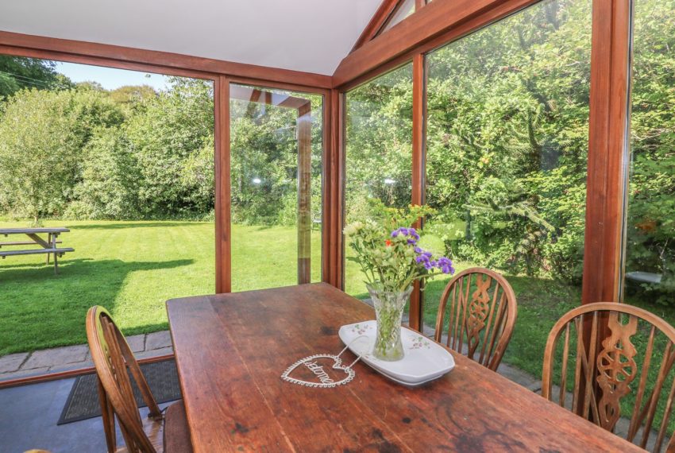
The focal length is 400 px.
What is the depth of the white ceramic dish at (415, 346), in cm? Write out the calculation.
Opposite edges: (343, 325), (443, 375)
Real span ≈ 36.5 cm
Apparent span = sqrt((443 - 343)^2 + (375 - 325)^2) = 112 px
Depth = focal length * real span / apparent span = 400 * 36.5 / 112 = 130.4 cm
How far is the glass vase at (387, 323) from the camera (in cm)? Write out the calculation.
Opposite edges: (389, 291), (387, 361)
Real span ≈ 22.2 cm
Apparent span = sqrt((389 - 387)^2 + (361 - 291)^2) = 70 px
Depth = focal length * real span / apparent span = 400 * 22.2 / 70 = 126.9 cm
